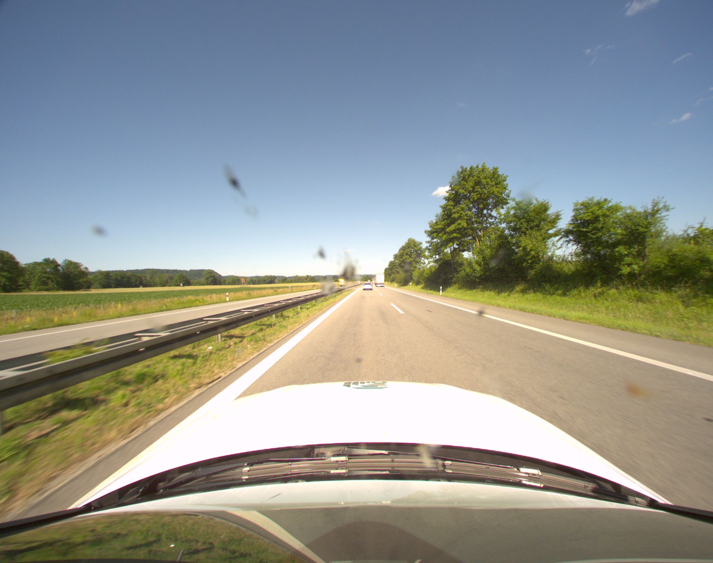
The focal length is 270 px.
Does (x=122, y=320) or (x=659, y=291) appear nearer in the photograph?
(x=659, y=291)

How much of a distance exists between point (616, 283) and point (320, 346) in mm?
15521

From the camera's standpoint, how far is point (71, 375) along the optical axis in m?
3.00

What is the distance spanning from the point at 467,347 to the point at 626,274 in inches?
506

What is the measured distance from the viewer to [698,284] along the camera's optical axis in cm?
1009

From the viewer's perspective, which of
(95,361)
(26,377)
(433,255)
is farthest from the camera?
(433,255)

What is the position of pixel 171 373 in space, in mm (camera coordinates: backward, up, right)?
(-4255, -1467, -3037)

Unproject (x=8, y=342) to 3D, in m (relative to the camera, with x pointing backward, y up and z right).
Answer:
(-8.93, -2.07, -11.83)

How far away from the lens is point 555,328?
8467mm

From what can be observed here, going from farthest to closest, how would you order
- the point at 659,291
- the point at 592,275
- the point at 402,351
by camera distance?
1. the point at 592,275
2. the point at 659,291
3. the point at 402,351

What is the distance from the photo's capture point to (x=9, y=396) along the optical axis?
2467 millimetres

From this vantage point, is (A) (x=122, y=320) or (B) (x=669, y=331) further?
(A) (x=122, y=320)

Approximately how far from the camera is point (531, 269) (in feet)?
62.9

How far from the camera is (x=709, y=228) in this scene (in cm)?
1295

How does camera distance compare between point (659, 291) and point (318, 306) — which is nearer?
point (659, 291)

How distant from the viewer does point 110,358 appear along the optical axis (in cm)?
353

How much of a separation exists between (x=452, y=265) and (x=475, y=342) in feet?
119

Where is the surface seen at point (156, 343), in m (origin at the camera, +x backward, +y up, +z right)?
(-4.19, -0.98, -3.23)

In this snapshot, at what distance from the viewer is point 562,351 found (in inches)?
224

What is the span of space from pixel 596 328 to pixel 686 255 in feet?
18.1

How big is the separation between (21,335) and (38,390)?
43.8 ft

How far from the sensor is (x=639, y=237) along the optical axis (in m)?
12.2

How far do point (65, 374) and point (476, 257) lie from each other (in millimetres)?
29252
